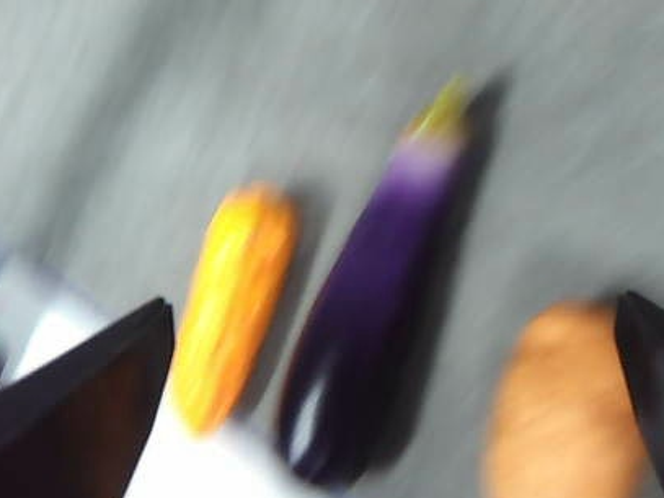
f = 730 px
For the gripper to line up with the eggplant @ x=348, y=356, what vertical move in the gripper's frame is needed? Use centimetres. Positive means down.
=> 13.2
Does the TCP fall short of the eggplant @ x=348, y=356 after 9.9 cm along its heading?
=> yes
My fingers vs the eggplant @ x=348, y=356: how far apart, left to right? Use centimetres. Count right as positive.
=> -2.1
